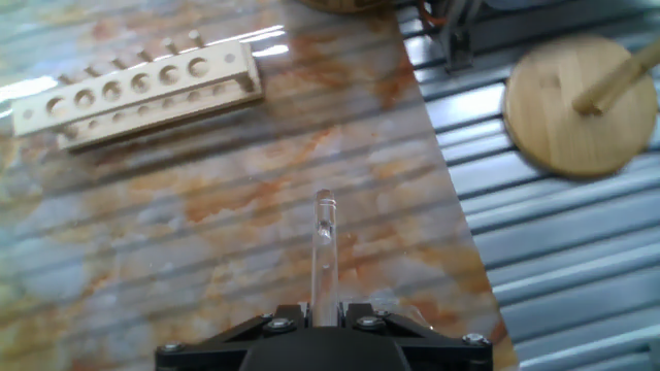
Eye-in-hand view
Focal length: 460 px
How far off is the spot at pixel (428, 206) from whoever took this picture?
511 mm.
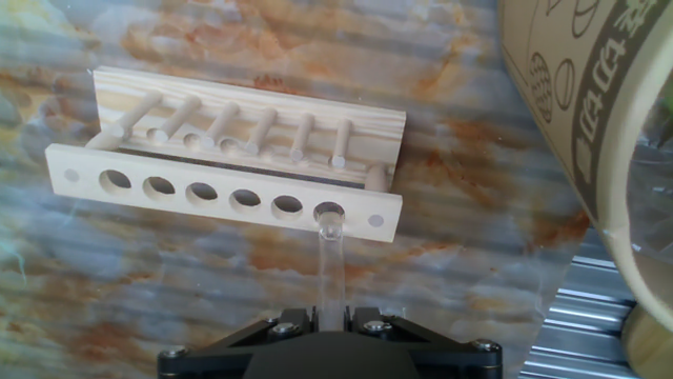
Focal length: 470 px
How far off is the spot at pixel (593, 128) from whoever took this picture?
160 mm.
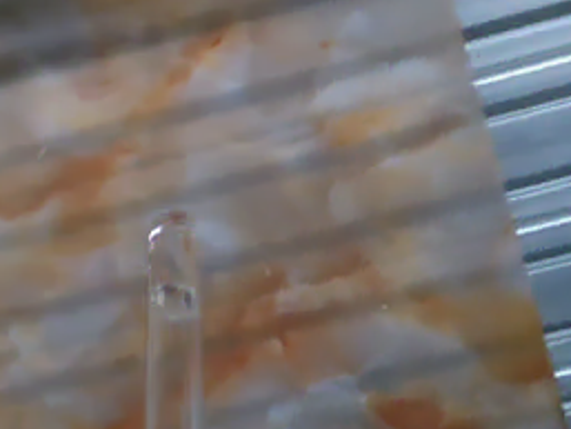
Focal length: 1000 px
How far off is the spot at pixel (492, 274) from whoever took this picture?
538 mm.
